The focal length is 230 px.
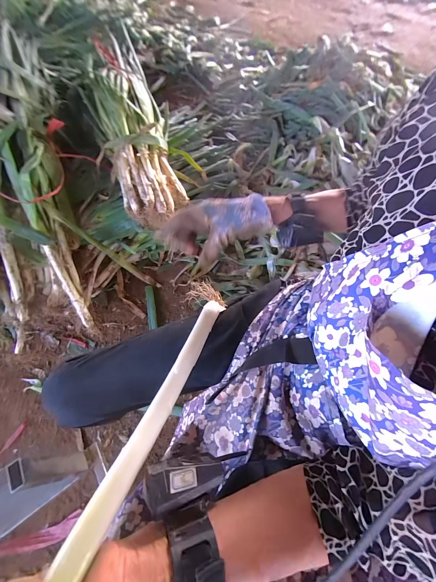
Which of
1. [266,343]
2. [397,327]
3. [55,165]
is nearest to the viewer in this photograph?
[397,327]

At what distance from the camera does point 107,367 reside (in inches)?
12.01

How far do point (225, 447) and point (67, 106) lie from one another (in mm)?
1144

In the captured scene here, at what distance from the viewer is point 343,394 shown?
8.70 inches

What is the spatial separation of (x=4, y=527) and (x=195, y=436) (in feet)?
1.511

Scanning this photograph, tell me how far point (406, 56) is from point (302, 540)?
2767 mm

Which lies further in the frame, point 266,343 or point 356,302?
point 266,343

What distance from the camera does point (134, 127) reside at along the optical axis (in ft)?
2.444

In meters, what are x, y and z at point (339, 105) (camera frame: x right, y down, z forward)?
(0.518, -0.790, 0.987)

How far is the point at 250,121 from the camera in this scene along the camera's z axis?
1118mm

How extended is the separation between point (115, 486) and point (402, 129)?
1.231ft

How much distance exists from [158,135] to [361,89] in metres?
0.910

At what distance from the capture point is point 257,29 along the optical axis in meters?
1.955

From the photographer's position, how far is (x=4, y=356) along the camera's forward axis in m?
0.722

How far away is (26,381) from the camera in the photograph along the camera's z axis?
71.4 centimetres

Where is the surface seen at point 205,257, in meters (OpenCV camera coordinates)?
(-0.018, -0.048, 0.331)

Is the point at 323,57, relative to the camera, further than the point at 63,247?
Yes

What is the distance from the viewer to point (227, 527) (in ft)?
0.660

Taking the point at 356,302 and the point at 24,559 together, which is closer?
the point at 356,302

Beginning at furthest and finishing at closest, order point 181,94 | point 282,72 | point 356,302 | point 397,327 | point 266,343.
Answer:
1. point 181,94
2. point 282,72
3. point 266,343
4. point 356,302
5. point 397,327

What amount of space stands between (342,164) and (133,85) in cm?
83.5

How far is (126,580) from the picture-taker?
16.3 cm

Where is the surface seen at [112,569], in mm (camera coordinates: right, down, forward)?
(-76, 200, 167)
